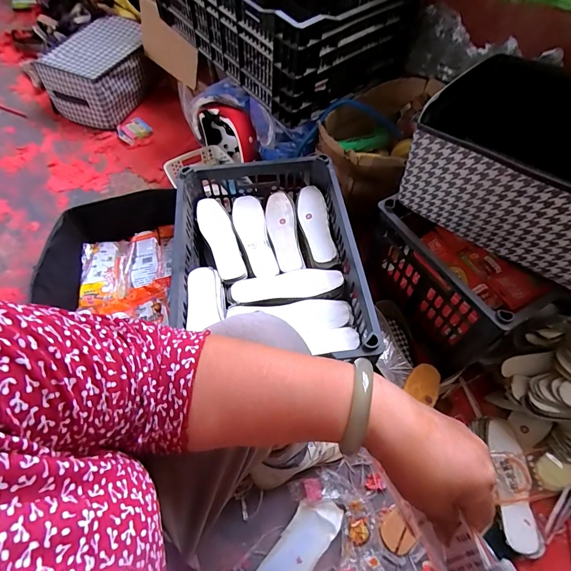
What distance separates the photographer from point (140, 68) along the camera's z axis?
4.578 ft

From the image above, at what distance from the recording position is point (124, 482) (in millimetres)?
253

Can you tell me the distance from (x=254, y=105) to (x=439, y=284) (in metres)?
0.677

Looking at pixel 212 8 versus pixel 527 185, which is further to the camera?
pixel 212 8

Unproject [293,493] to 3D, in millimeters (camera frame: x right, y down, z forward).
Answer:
(15, 393, 687)

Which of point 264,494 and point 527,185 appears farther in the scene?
point 264,494

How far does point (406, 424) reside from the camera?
0.262 metres

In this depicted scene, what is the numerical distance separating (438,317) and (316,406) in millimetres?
581

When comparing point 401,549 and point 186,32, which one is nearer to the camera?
point 401,549

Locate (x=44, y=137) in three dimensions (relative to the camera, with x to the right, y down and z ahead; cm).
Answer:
(-93.7, -57.7, 141.4)

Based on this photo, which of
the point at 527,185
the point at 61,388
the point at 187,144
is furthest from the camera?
the point at 187,144

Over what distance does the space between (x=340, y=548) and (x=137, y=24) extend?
1850mm

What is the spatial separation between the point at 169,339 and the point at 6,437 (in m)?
0.140

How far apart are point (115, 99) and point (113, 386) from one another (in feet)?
4.897

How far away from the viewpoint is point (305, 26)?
0.685 meters

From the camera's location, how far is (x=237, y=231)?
83.5 cm

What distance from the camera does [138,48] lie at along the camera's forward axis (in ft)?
4.411

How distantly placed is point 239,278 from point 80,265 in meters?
0.480

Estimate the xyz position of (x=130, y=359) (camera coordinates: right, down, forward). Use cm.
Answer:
(-11.7, 5.6, 27.4)

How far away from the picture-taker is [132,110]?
143.4 centimetres

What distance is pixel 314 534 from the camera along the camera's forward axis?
26.01 inches

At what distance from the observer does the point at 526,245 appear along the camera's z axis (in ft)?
1.996

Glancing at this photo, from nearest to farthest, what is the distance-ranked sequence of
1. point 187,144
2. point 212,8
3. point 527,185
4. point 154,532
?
point 154,532 < point 527,185 < point 212,8 < point 187,144
